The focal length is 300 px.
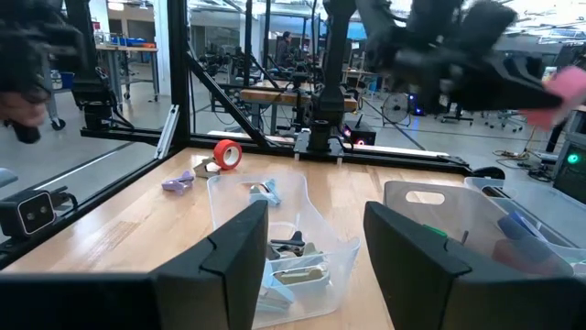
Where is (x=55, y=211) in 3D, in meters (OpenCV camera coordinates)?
(-0.329, 0.064, 0.410)

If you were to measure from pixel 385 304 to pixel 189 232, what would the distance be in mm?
271

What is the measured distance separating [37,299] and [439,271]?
0.218 ft

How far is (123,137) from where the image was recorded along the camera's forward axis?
2.600 ft

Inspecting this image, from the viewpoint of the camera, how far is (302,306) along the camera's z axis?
0.962 ft

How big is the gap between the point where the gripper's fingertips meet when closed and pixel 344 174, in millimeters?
581

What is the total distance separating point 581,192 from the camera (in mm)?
2794

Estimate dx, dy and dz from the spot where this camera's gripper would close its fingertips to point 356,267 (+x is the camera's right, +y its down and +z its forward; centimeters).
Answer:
(7.2, 11.1, 26.8)

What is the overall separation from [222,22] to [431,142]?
9.975ft

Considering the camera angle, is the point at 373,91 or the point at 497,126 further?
the point at 497,126

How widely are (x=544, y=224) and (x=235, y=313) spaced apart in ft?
1.987

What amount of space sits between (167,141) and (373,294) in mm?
582

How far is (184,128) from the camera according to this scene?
778 mm

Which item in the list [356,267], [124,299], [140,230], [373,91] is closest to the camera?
[124,299]

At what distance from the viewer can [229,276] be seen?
0.062 m

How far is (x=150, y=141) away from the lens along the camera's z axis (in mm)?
780

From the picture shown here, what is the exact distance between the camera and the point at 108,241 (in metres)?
0.387

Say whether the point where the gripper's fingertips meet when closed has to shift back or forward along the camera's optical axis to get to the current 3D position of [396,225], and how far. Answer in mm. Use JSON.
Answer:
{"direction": "back", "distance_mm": 26}

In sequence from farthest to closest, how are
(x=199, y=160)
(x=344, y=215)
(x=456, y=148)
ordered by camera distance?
(x=456, y=148) > (x=199, y=160) > (x=344, y=215)

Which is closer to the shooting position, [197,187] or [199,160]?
[197,187]

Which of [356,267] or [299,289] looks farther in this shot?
[356,267]

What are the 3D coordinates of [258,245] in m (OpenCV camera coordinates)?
(-0.010, 0.024, 0.088)

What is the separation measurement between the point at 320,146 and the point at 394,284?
690mm

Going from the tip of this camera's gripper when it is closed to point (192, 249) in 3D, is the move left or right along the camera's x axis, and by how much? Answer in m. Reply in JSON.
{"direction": "left", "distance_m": 0.034}

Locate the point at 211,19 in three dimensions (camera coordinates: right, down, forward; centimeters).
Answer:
(-103.2, -189.0, 384.1)

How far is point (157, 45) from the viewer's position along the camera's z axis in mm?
3981

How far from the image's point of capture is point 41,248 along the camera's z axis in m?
0.364
